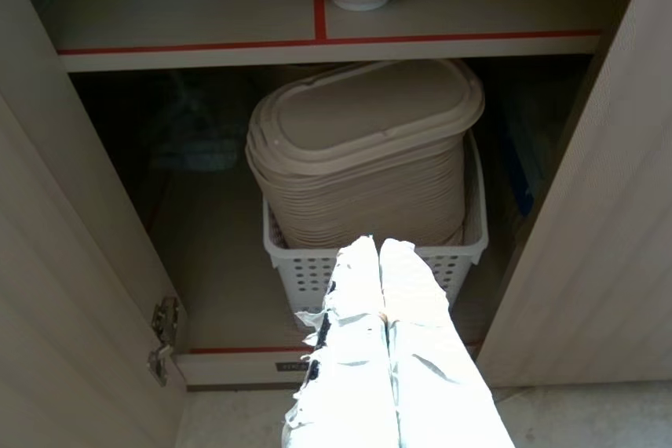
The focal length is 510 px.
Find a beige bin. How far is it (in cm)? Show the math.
Pixel: (356, 130)
Opposite edges: (247, 157), (462, 152)
Apparent size = √((462 - 247)² + (157 - 152)²) = 215 px
Real size ≈ 23.0 cm
Distance from the camera = focal length × real size / apparent size = 510 × 23.0 / 215 = 54.6 cm
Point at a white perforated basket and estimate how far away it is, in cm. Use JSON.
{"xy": [304, 265], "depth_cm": 60.7}
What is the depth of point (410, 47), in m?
0.431
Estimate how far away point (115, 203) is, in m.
0.530
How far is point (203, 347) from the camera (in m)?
0.739
